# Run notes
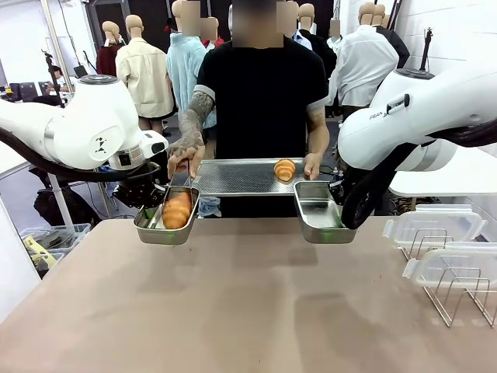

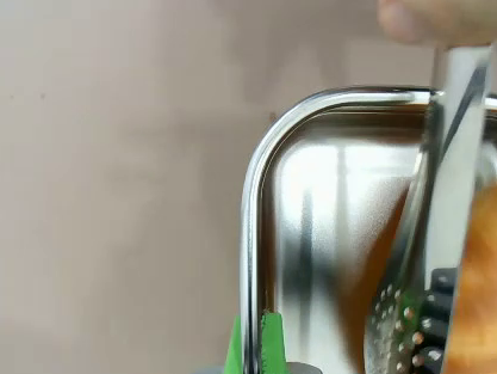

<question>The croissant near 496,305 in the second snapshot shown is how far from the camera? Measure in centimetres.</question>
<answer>13.8</answer>
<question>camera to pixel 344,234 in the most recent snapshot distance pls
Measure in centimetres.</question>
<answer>19.0</answer>
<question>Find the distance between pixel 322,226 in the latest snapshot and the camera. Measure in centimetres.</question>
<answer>19.0</answer>
